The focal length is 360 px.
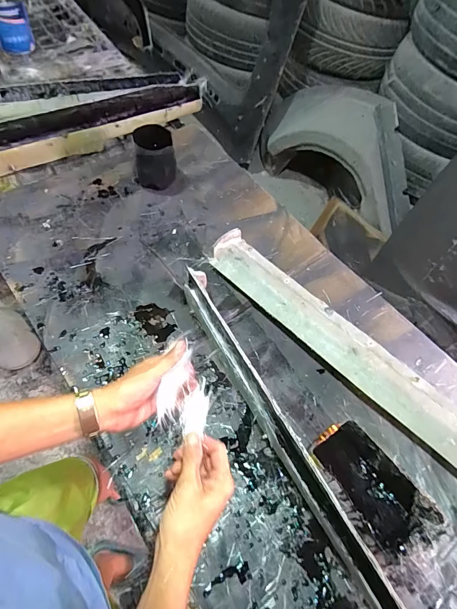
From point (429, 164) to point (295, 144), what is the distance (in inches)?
23.04

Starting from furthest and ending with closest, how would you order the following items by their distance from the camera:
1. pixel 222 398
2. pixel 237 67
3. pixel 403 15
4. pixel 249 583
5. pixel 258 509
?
1. pixel 237 67
2. pixel 403 15
3. pixel 222 398
4. pixel 258 509
5. pixel 249 583

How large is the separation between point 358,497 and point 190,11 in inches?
96.53

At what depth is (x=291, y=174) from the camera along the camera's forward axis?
2.079m

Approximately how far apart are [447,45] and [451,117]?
0.237m

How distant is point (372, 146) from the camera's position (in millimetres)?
1536

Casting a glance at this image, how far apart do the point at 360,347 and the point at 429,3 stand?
4.332 ft

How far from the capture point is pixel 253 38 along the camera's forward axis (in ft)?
6.332

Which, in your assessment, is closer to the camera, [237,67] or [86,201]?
[86,201]

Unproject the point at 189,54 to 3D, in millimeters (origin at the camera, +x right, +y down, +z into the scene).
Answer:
(-216, -1387, 1999)

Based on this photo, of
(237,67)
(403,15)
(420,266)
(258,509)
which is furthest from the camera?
(237,67)

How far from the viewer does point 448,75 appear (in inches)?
50.41

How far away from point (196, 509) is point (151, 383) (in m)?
0.150

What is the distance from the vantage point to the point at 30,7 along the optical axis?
129.6 centimetres

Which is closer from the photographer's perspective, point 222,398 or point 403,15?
point 222,398

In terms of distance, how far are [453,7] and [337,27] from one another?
48.4cm

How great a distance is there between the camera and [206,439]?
1.382 feet

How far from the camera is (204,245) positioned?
855mm

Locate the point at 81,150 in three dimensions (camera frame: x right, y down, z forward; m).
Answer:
(-0.391, -0.409, 0.957)

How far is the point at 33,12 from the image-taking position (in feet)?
4.254

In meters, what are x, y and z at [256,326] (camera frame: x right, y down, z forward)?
(0.059, 0.046, 0.766)

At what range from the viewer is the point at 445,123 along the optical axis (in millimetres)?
1382

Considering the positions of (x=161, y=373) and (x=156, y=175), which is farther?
(x=156, y=175)
